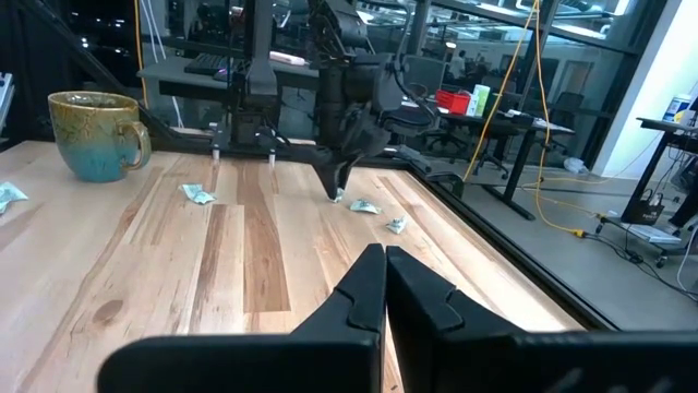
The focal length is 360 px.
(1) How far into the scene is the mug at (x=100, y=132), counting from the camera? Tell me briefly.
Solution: Looks like 46.0 centimetres.
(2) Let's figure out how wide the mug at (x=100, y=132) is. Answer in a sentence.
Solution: My estimate is 11.7 centimetres.
